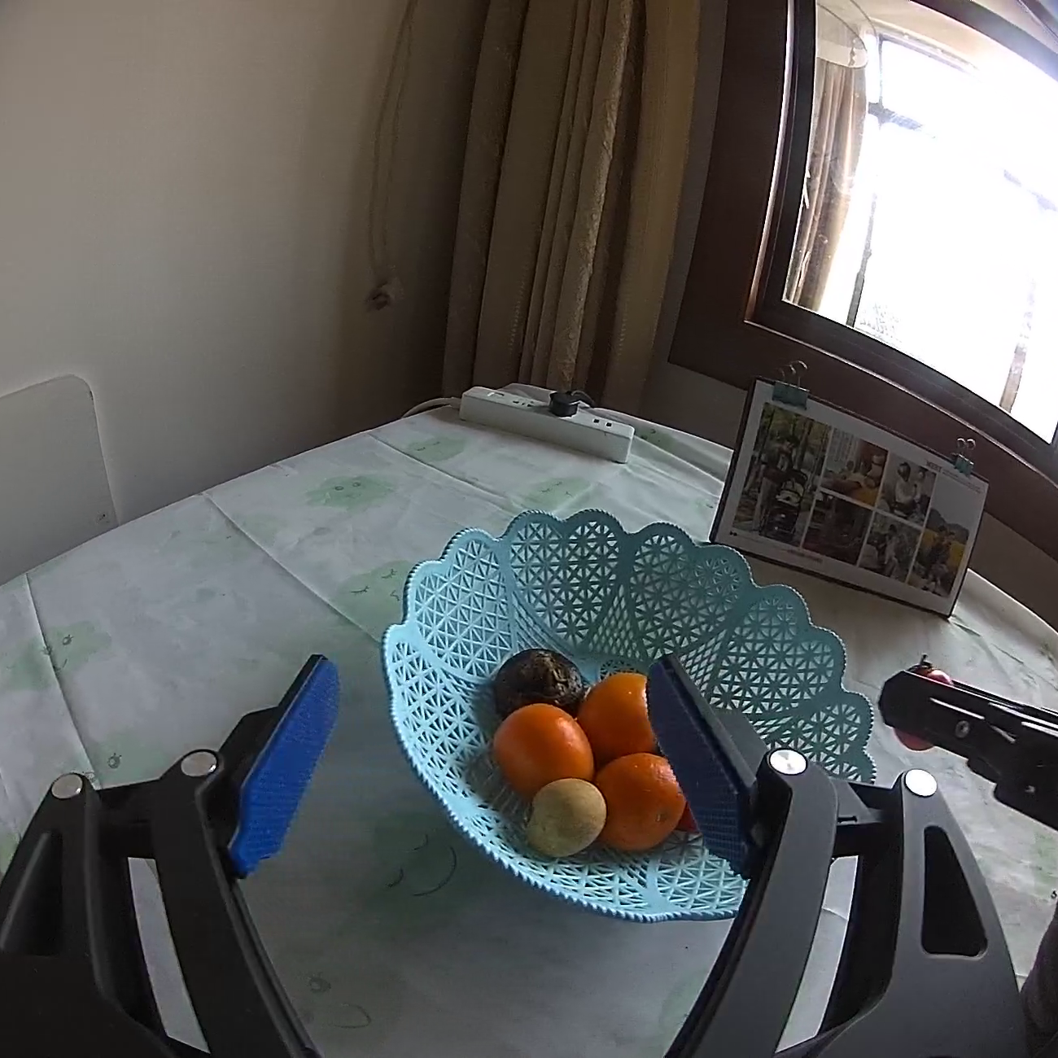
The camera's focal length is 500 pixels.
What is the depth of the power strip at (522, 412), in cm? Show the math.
Real size ≈ 18.5 cm
Endpoints: (462, 396), (631, 443)
Size in the image = √((631 − 462)² + (443 − 396)²) = 175 px
Distance from the camera = focal length × real size / size in the image = 500 × 18.5 / 175 = 52.9 cm
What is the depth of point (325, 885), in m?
0.138
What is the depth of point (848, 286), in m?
0.706
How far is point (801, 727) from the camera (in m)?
0.190
